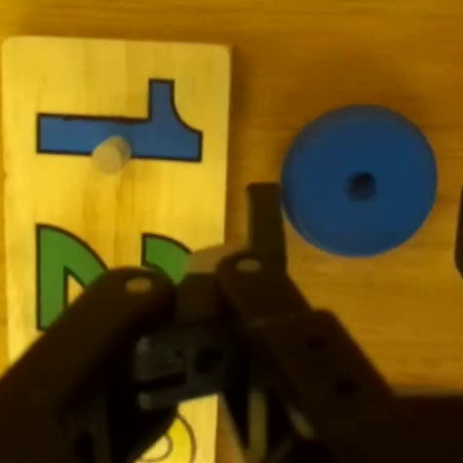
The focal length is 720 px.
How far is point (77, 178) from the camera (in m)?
0.176
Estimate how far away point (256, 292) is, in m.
0.116
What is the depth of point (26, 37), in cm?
17.0
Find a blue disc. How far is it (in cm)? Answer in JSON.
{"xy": [358, 156], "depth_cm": 16.7}
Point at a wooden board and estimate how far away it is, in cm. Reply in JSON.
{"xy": [74, 195], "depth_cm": 17.7}
